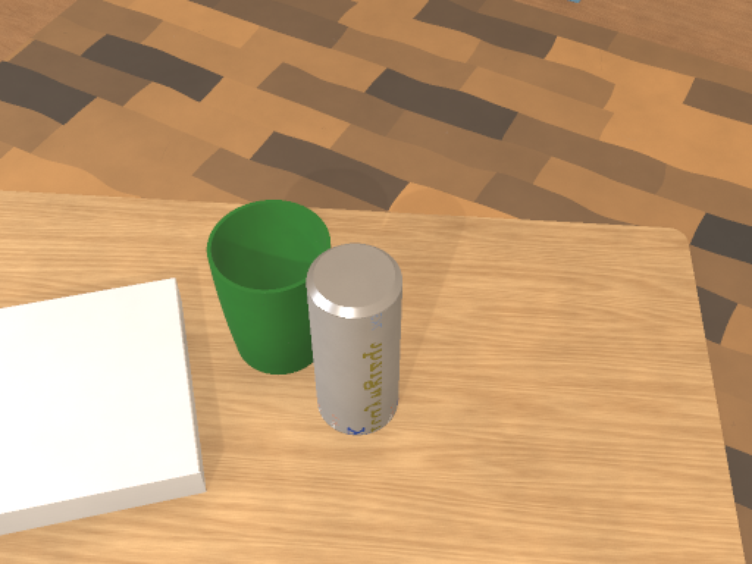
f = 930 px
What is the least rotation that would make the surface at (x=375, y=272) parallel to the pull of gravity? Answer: Approx. 90 degrees.
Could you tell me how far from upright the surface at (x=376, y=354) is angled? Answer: Approx. 0 degrees.
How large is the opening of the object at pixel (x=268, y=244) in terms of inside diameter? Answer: Approx. 3 in.
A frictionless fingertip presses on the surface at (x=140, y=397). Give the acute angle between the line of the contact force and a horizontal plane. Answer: Approx. 90 degrees.
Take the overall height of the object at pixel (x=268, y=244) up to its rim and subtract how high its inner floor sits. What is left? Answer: Approx. 4 in.
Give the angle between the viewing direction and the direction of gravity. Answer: Approx. 39 degrees.
